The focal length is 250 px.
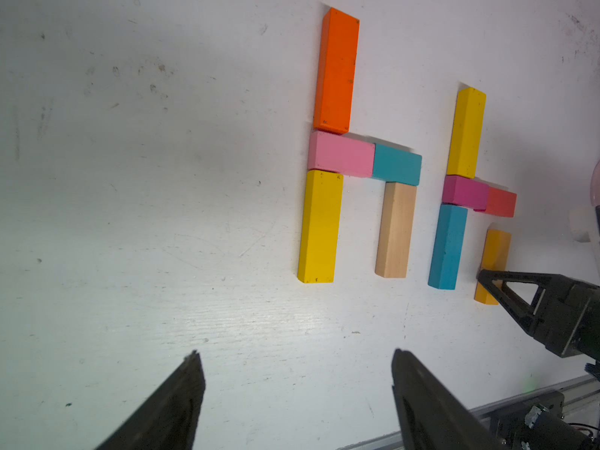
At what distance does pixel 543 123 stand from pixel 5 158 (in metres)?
0.557

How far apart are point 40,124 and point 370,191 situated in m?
0.243

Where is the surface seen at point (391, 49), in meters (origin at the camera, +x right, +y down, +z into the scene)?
(0.088, -0.157, 0.238)

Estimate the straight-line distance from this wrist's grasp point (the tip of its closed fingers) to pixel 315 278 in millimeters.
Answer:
121

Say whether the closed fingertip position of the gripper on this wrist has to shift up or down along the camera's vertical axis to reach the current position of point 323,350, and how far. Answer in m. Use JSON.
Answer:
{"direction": "down", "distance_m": 0.063}

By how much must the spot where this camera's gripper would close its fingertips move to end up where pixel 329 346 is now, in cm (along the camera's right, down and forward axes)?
(2.8, 6.0, 14.9)

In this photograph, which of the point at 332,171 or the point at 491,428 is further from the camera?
the point at 491,428

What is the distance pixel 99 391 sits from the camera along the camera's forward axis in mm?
176

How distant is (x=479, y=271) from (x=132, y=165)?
0.389 metres

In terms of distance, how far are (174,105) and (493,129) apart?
0.355 meters

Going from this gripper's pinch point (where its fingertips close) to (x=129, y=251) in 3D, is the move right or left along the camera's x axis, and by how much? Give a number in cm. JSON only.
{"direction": "left", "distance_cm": 11.7}

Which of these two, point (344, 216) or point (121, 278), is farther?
point (344, 216)

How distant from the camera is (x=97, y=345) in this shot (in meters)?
0.172

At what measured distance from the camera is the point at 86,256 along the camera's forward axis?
6.48 inches

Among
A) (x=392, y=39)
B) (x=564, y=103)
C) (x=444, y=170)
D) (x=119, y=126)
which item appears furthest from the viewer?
(x=564, y=103)

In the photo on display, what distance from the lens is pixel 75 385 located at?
17.0cm

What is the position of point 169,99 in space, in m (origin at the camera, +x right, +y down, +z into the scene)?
(-0.089, -0.081, 0.173)

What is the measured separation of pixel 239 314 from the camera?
20.7 cm

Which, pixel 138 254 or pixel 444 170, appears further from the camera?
pixel 444 170

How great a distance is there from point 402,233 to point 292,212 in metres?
0.115

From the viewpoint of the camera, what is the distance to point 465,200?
28.2 centimetres

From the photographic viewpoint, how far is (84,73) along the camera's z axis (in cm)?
15.5

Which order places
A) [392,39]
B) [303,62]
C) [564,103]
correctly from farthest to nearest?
[564,103], [392,39], [303,62]

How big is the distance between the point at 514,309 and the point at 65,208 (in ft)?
1.401

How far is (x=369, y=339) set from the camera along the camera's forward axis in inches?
10.35

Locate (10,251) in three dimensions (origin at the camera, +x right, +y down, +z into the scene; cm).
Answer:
(-17.1, 1.4, 15.1)

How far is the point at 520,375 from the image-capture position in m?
0.389
